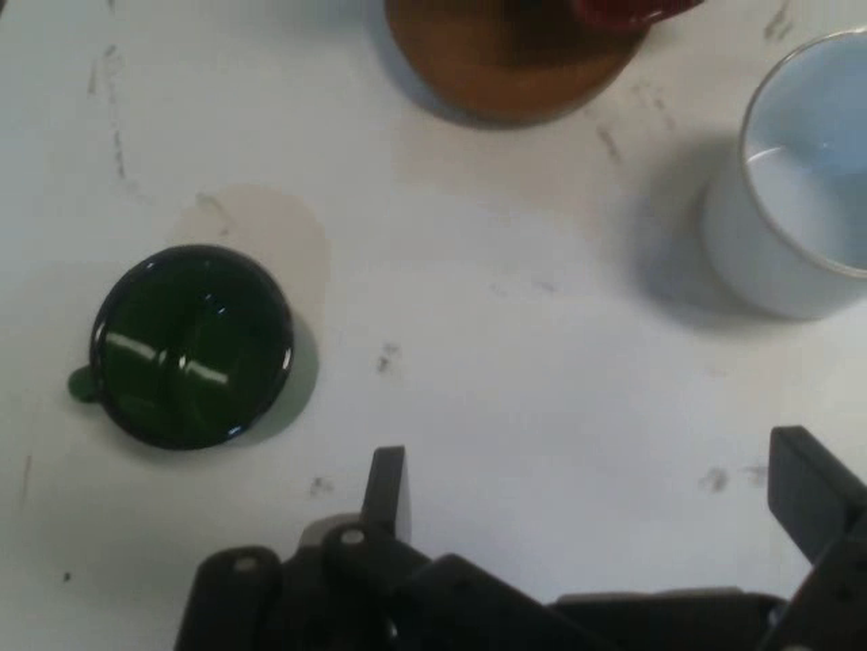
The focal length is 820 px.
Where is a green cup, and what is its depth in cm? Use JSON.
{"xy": [190, 346], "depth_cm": 40.3}
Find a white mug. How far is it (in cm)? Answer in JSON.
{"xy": [799, 190], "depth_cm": 39.4}
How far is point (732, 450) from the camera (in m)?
0.386
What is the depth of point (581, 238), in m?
0.412
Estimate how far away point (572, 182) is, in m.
0.419
